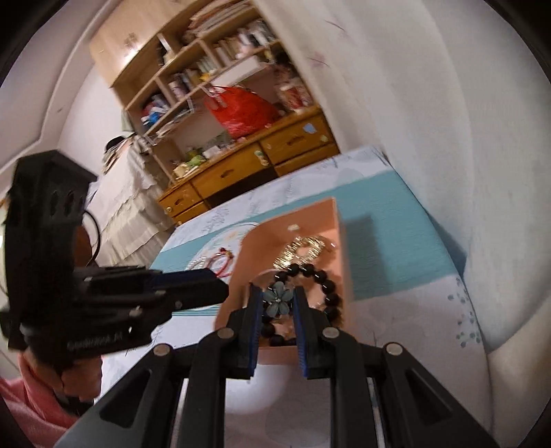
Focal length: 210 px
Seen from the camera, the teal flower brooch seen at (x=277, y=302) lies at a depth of 12.0 centimeters.
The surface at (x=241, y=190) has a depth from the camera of 116.4 centimeters.
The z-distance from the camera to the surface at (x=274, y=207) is 41.4 centimeters.
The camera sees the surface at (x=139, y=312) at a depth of 8.4 centimeters.
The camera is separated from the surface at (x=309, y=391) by 13.9 centimeters.
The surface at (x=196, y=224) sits 59.8 centimeters from the camera.
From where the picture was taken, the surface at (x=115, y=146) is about 124.2 centimeters away.
